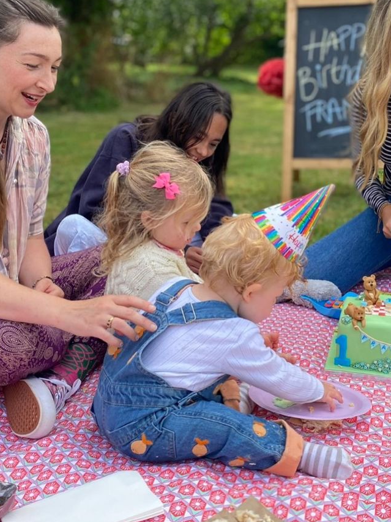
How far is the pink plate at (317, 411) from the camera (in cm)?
198.0
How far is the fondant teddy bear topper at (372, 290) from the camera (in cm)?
242.8
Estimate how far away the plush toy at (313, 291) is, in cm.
296.9
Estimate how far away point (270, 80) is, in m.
5.40
